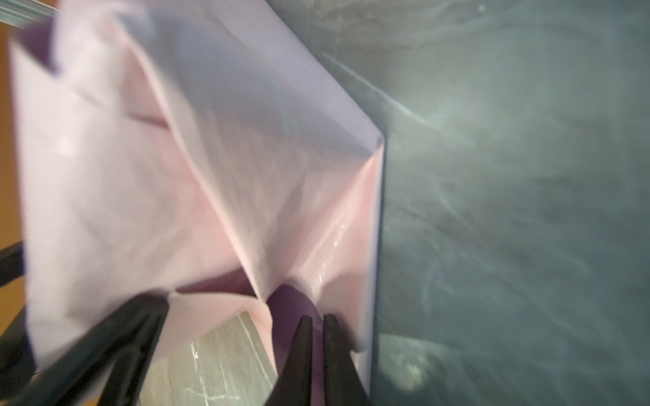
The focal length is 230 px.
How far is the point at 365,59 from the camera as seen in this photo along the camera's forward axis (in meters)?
0.09

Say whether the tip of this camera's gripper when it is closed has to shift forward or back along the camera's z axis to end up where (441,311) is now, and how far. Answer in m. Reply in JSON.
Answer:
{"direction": "back", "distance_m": 0.026}

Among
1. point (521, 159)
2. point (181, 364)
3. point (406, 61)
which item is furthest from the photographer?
point (181, 364)

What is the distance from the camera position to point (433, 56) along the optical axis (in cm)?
7.3

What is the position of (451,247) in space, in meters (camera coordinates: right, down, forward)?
(0.039, 0.014, 0.067)

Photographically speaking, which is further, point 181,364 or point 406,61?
point 181,364

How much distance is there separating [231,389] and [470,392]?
16.4 centimetres

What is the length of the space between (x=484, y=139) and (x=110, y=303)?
0.378 feet

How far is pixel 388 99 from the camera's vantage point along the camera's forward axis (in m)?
0.08

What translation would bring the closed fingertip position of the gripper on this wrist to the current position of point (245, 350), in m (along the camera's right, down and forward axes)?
(-0.047, 0.045, 0.056)

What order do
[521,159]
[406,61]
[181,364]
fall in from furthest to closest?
[181,364], [406,61], [521,159]

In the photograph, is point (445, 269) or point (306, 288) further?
point (306, 288)

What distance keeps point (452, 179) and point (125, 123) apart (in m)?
0.08

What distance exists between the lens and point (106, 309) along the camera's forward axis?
0.07 m

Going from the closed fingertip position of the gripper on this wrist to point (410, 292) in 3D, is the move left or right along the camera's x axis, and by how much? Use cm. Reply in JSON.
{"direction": "right", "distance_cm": 3.1}

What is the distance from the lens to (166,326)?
88mm

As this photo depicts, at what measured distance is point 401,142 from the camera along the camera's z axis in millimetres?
79

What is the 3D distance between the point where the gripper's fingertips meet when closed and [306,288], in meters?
0.01

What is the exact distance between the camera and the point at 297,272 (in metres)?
0.10

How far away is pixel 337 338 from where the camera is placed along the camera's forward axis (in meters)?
0.08

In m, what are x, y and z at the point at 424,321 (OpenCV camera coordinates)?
(0.033, 0.037, 0.071)

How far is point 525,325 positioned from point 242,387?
16.6 cm

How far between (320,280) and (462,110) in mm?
75

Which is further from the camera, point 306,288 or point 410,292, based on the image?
point 306,288

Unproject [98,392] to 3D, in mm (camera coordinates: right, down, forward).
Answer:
(-68, 57, 71)

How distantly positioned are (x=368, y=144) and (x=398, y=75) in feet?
0.09

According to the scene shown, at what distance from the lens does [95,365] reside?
6.3cm
